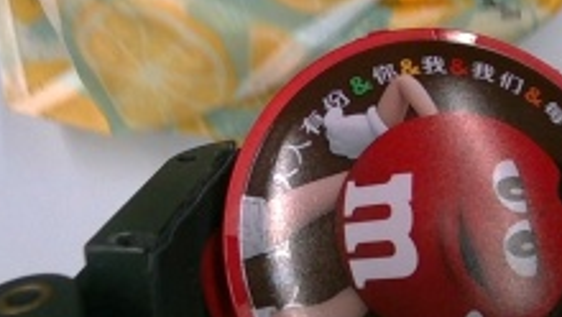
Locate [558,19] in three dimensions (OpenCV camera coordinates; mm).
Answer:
(133, -67, 249)

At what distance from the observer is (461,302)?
7.6 centimetres

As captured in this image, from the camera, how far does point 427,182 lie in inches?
3.06

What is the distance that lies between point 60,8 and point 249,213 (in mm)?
120

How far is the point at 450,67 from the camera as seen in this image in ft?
0.26

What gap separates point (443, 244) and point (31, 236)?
185mm

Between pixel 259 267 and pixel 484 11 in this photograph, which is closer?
pixel 259 267

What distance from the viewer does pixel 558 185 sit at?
76 mm

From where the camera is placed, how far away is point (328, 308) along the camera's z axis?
3.06 inches

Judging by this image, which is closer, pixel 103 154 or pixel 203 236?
pixel 203 236

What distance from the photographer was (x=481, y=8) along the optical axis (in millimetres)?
159

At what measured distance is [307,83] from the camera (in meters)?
0.08

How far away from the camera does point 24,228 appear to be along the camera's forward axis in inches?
8.77

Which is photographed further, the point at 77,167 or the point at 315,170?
the point at 77,167

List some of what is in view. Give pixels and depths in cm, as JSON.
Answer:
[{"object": "round red candy tin", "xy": [438, 236], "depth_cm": 7.7}]

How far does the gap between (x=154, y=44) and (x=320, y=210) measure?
0.10 meters

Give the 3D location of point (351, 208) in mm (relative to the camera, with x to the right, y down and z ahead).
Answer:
(10, 7, 79)
